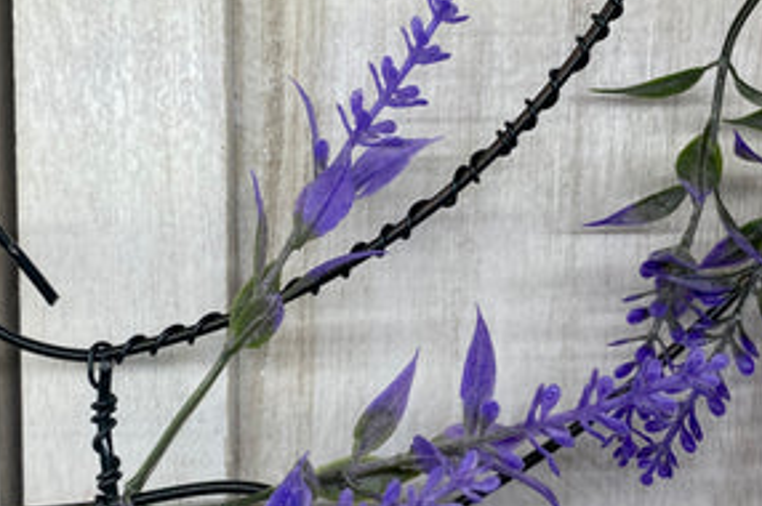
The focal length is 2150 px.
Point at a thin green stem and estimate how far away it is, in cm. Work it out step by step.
Pixel: (182, 419)
Opposite edges: (126, 496), (238, 339)
Size in pixels = sqrt((238 - 126)^2 + (496 - 339)^2) = 193 px
Physical size: about 4.6 cm
Distance from the camera = focal length * physical size / size in pixels = 2150 * 4.6 / 193 = 51.2 cm
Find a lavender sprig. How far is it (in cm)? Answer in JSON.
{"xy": [323, 201], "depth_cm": 50.0}
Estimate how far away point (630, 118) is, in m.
0.561
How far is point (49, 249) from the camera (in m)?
0.547
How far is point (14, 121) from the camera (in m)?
0.547
